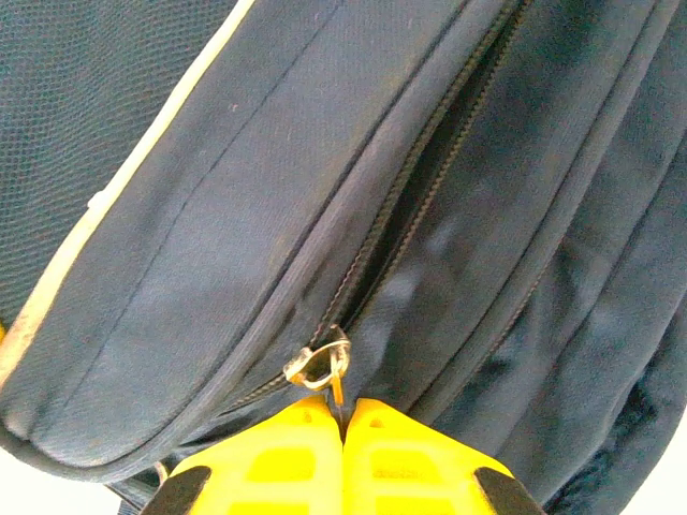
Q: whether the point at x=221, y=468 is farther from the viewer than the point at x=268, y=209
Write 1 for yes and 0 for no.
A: 0
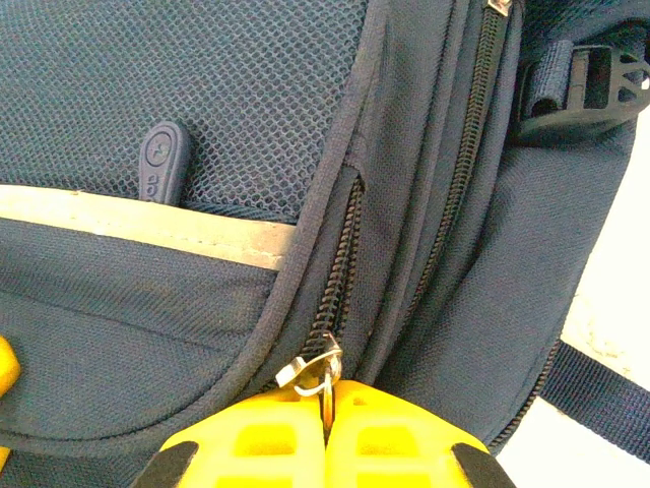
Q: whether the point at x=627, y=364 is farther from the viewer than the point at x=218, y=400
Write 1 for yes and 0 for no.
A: 1
